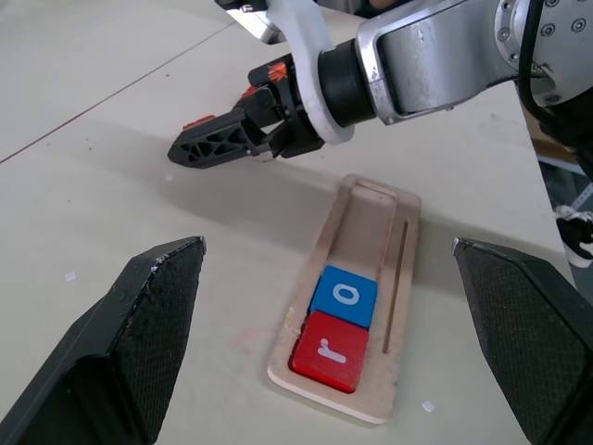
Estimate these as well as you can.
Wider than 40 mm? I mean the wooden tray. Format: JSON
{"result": true}
